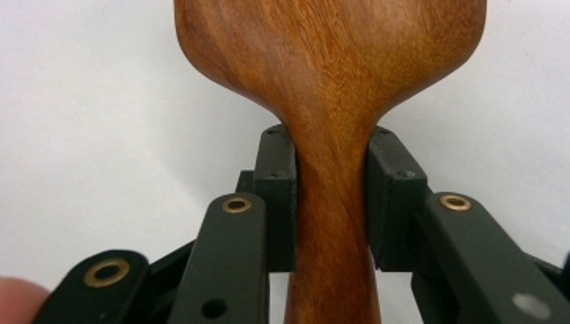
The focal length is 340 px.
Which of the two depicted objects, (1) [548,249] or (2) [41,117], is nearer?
(1) [548,249]

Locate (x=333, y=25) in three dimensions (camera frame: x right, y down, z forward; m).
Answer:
(0.012, -0.034, 0.085)

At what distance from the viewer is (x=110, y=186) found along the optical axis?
0.163 meters

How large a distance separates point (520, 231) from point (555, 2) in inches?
6.38

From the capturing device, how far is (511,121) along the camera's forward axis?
15.9cm

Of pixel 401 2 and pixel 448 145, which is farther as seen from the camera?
pixel 448 145

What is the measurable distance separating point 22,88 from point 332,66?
0.204 m

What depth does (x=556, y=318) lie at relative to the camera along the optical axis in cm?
4.4

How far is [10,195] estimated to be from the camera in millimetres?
166

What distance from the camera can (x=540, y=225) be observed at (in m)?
0.132

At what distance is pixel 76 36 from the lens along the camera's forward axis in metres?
0.227

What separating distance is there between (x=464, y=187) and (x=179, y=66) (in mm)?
165

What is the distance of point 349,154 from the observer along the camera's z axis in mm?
89

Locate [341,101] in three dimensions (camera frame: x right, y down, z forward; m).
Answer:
(0.015, -0.016, 0.088)

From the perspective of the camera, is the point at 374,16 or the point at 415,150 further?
the point at 415,150

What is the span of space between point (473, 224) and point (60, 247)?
0.522 feet

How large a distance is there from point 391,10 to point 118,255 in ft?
0.271

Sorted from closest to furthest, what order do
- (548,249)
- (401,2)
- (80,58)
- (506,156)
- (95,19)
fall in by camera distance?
1. (401,2)
2. (548,249)
3. (506,156)
4. (80,58)
5. (95,19)

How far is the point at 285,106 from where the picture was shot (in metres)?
0.092

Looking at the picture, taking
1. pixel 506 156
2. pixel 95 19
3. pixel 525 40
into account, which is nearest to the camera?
pixel 506 156

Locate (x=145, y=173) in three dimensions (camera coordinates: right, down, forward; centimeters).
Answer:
(-6.6, 0.6, 16.5)

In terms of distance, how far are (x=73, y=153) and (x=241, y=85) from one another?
4.96 inches

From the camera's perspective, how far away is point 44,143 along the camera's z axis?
0.181 metres
